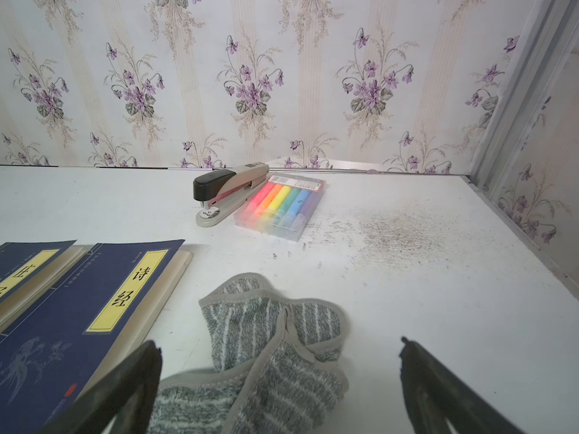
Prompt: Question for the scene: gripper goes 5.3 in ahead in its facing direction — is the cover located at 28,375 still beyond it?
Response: nope

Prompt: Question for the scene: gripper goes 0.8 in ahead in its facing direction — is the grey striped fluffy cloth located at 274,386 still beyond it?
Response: yep

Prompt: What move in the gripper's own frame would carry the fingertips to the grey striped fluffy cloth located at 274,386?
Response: right by 0.1 in, down by 3.5 in, forward by 1.6 in

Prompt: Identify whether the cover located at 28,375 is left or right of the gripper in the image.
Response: left

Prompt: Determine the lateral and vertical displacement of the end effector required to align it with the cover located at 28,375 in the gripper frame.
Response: left by 7.8 in, down by 4.2 in

